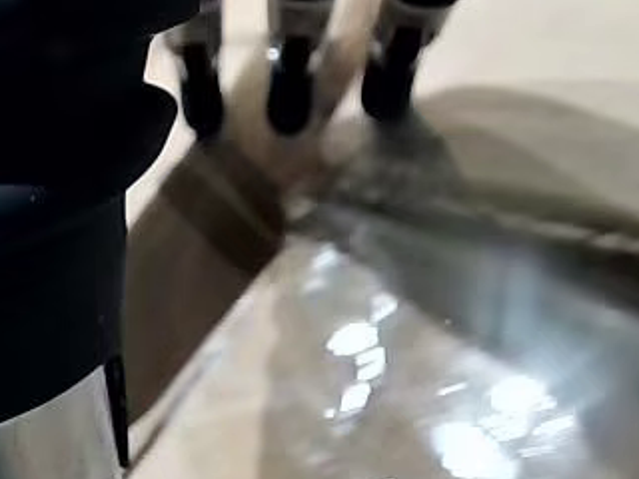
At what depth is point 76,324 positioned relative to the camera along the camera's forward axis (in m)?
0.078

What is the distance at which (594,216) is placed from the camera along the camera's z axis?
201mm

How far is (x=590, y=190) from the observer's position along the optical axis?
0.203 meters

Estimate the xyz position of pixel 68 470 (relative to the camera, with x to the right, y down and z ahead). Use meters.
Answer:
(-0.037, 0.034, 0.087)

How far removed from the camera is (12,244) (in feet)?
0.205

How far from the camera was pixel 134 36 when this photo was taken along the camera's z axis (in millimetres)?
62

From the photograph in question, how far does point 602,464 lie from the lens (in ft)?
0.406

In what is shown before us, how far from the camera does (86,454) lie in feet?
0.291

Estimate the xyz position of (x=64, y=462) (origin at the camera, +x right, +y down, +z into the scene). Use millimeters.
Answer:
(-37, 33, 86)

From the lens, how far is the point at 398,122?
247 millimetres

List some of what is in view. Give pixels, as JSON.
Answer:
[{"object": "crinkled film", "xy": [442, 432]}]
